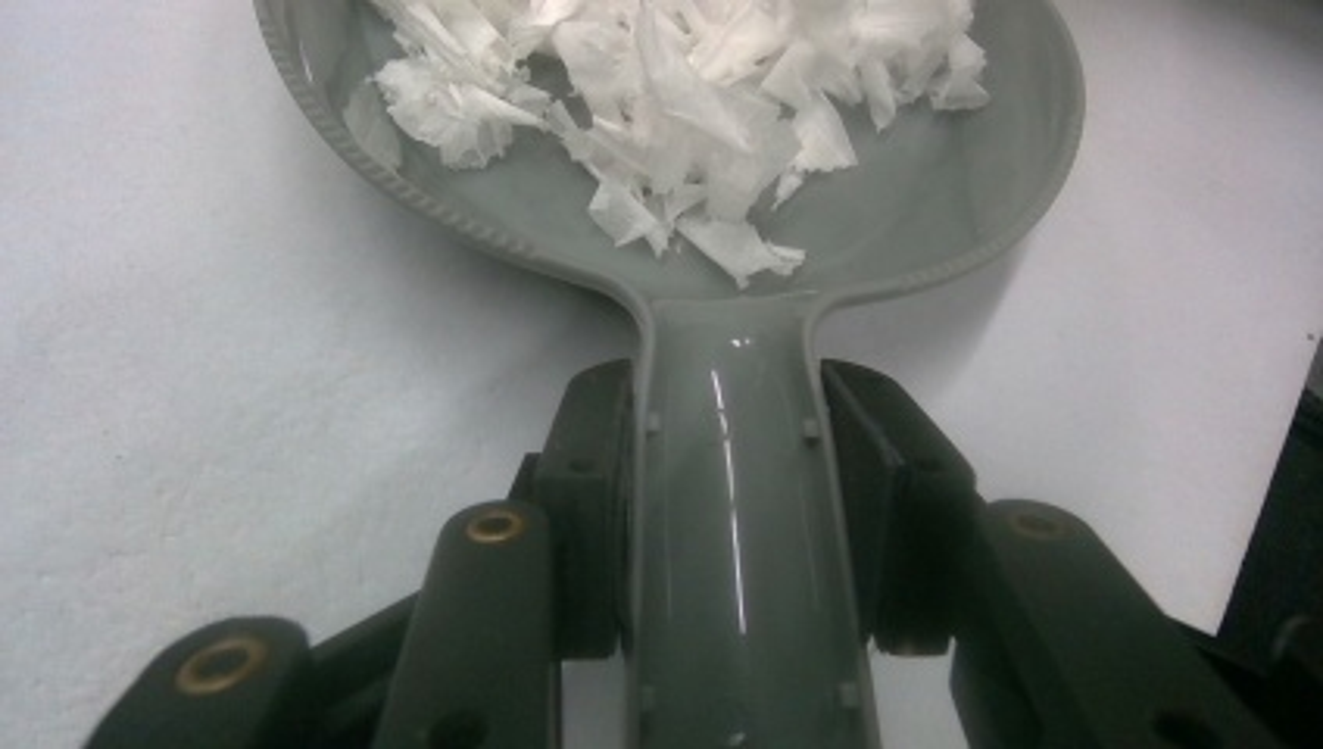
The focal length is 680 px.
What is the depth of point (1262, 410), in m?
0.159
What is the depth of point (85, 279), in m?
0.124
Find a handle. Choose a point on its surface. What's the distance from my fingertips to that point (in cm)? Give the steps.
Where the fingertips would meet: at (723, 413), depth ≈ 11.2 cm
Handle: at (747, 650), depth ≈ 7.3 cm
Forward = object depth - fingertip depth = 7.3 - 11.2 = -3.9 cm
Right of the fingertips ≈ -0.1 cm
Down from the fingertips ≈ 2.4 cm
Distance = √(forward² + right² + down²) = √((-3.9)² + (-0.1)² + 2.4²) = 4.6 cm
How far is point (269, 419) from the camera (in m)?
0.119
